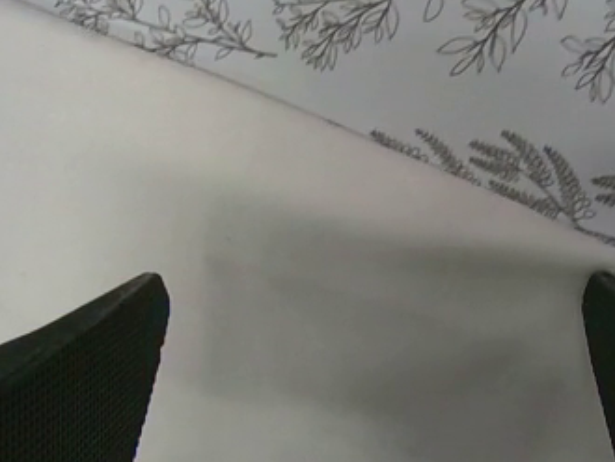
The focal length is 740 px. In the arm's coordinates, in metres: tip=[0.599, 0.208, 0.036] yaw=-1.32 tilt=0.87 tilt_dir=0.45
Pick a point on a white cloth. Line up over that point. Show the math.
White cloth: at (373, 448)
Where the gripper would land: (391, 278)
Error right in the image ≈ -0.004 m
Error up in the image ≈ -0.039 m
Image right, in the arm's axes = (cos(yaw), sin(yaw)) = (cos(-1.32), sin(-1.32)) = (0.248, -0.969)
Image up, in the arm's axes = (-sin(yaw), cos(yaw)) = (0.969, 0.248)
Move = error right × image right + error up × image up = -0.004 × (0.248, -0.969) + (-0.039) × (0.969, 0.248) = (-0.039, -0.006) m
New position = tip + move = (0.599, 0.208) + (-0.039, -0.006) = (0.560, 0.202) m
Distance to move = √((-0.039)² + (-0.006)²) = 0.039 m
Already lined up (within 0.02 m)? 0.039 ≥ 0.02, so no
